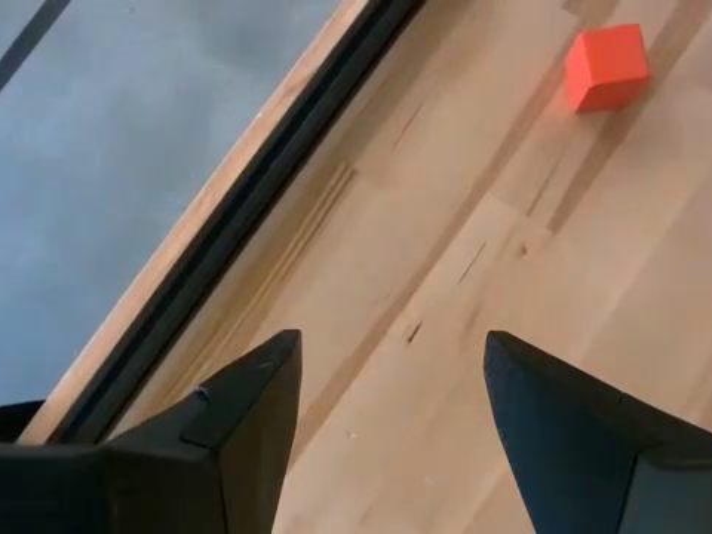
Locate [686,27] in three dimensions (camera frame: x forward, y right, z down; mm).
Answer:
(265, 184, -133)

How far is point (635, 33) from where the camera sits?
9.46 inches

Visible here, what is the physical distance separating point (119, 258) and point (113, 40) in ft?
2.205

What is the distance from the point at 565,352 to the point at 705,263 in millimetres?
84

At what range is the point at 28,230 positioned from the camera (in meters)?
1.362

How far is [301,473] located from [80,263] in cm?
129.6

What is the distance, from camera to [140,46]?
141.4 centimetres

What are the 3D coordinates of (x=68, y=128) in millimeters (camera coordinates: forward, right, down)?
(1401, -840, -406)

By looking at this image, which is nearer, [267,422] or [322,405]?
[267,422]

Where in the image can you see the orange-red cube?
(607, 67)

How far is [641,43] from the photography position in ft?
0.784

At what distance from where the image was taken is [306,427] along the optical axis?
25.6cm

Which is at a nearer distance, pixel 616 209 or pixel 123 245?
pixel 616 209

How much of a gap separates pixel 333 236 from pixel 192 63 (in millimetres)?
1320

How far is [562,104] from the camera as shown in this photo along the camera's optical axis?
26.8 cm

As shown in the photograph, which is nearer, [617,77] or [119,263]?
[617,77]

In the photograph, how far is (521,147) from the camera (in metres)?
0.267

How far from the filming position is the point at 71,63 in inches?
56.76
